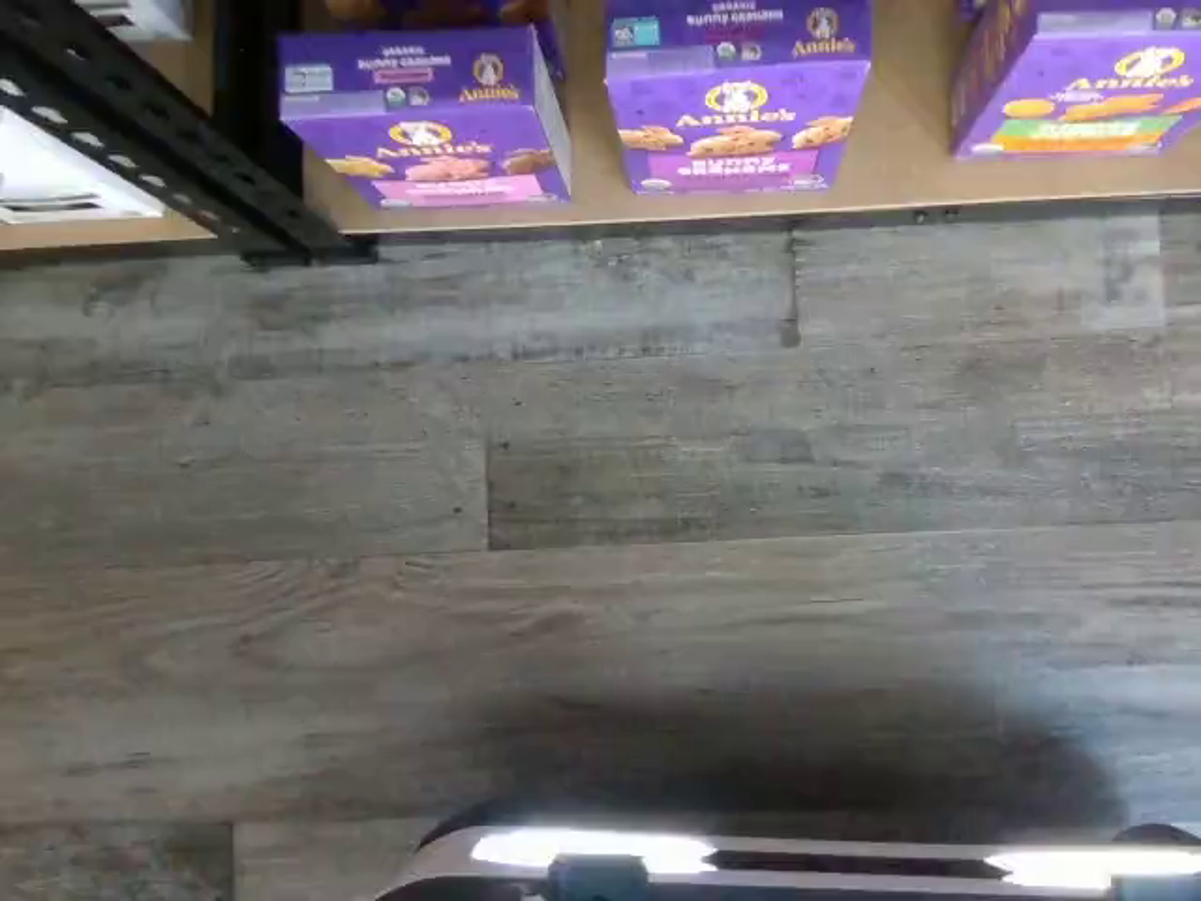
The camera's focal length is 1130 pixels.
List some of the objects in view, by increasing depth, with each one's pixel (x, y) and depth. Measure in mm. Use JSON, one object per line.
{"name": "purple cracker box", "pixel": [473, 117], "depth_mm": 611}
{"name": "purple cracker box", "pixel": [708, 96], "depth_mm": 619}
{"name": "purple cracker box", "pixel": [1034, 77], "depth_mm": 631}
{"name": "black metal shelf frame", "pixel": [237, 173], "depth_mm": 673}
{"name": "white box", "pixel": [44, 179], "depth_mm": 720}

